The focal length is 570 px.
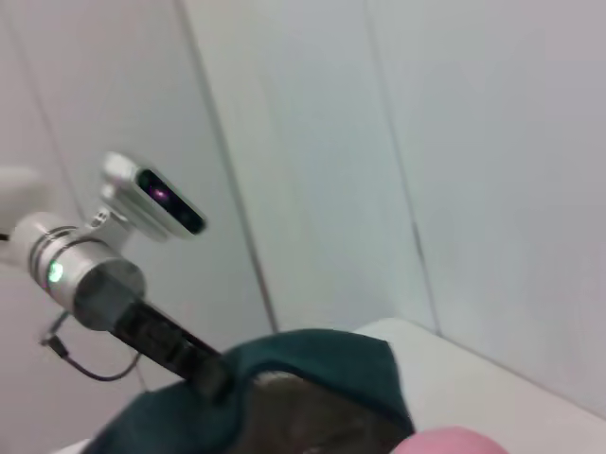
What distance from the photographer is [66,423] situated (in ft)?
4.961

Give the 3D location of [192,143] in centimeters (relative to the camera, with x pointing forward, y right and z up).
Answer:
(142.0, -28.9, 21.2)

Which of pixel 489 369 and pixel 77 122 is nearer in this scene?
pixel 489 369

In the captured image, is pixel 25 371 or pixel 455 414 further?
pixel 25 371

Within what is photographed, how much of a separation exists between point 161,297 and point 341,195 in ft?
2.673

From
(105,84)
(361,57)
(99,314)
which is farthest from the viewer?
(105,84)

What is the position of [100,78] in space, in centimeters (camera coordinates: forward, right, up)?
(134.6, -48.5, 34.9)

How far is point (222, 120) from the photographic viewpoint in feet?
4.184

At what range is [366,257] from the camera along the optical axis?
2.728 feet

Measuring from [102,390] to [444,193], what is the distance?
48.11 inches

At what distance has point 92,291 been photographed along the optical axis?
409 mm

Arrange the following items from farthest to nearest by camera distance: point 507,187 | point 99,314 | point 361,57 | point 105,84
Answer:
point 105,84
point 361,57
point 507,187
point 99,314

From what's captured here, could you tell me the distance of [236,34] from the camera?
1008mm

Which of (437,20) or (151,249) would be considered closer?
(437,20)

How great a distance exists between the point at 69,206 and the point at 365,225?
88.2cm

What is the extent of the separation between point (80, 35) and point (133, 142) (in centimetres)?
26.1

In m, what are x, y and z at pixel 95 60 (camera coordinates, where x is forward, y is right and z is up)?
(1.335, -0.494, 0.390)

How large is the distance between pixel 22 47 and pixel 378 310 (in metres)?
1.016

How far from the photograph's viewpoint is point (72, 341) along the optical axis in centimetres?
146.9

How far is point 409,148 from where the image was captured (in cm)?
64.0

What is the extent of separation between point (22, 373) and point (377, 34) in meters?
1.288

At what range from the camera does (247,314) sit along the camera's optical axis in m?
1.548

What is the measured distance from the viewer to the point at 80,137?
136.4 cm
